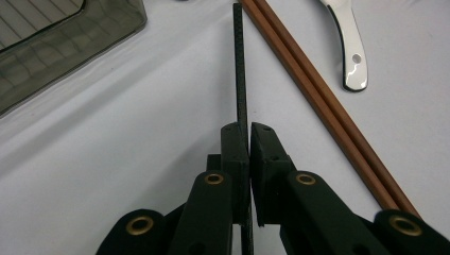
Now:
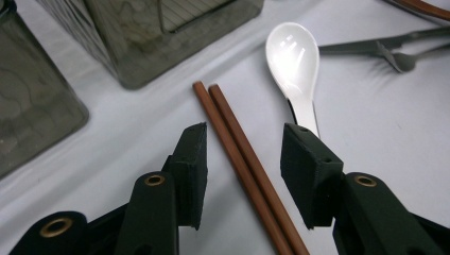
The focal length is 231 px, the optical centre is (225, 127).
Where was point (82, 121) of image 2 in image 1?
[142, 22]
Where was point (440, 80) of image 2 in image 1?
out of view
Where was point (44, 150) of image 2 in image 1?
[111, 45]
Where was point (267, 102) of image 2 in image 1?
[307, 12]
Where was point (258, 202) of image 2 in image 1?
[307, 86]
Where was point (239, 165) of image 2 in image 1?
[287, 58]
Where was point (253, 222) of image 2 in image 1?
[302, 104]
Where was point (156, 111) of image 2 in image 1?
[206, 17]
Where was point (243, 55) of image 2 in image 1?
out of view
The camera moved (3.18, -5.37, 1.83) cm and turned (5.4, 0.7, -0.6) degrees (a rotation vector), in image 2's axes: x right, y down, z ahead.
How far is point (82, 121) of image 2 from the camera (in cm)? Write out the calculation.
Match in image 1: (142, 22)
Lens distortion: small
Corrected for the turn = (142, 22) rotated by (-5.4, -0.7, 0.6) degrees = (143, 46)
Shift in y = 46 - 121 = -75 px
Pixels from centre = 46 - 127 = -81 px
Depth = (focal length * move down - pixels from centre * move ahead) / shift = (231 * (-5.37) - (-81) * 1.83) / (-75) = (-1240.47 - (-148.23)) / (-75) = -1092.24 / (-75) = 14.6 cm
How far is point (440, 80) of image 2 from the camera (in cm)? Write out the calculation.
Match in image 1: out of view, so can't triangulate
Depth by eye ~ 20.1 cm
